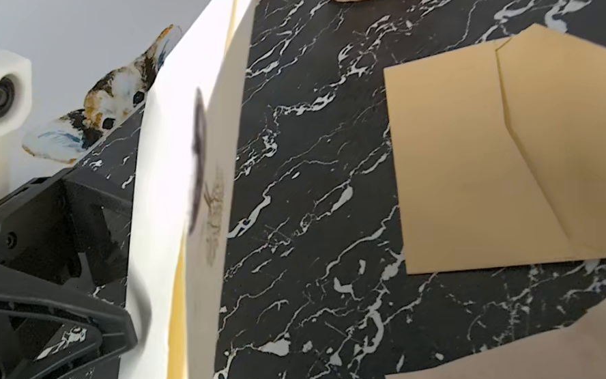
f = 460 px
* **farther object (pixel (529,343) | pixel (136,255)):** Pixel (529,343).
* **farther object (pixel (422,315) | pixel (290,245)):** Pixel (290,245).
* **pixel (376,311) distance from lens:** 339 mm.
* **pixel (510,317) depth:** 316 mm.
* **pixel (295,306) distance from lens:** 356 mm.
